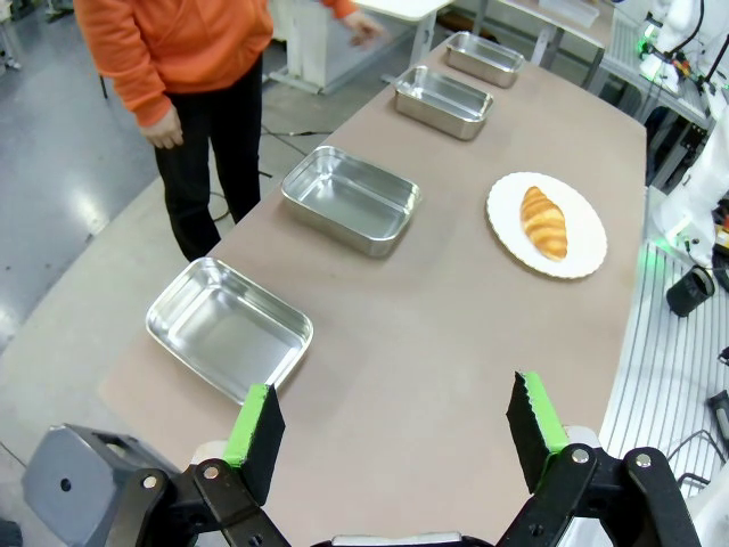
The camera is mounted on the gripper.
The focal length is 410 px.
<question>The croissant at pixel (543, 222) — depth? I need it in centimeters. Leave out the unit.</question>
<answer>59.8</answer>
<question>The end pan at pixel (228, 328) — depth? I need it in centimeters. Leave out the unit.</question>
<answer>50.4</answer>
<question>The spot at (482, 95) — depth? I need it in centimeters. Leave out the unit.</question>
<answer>76.0</answer>
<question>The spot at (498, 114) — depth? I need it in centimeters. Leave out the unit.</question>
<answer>80.6</answer>
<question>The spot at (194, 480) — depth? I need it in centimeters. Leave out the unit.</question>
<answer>9.2</answer>
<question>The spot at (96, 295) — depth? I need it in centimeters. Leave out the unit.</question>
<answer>149.3</answer>
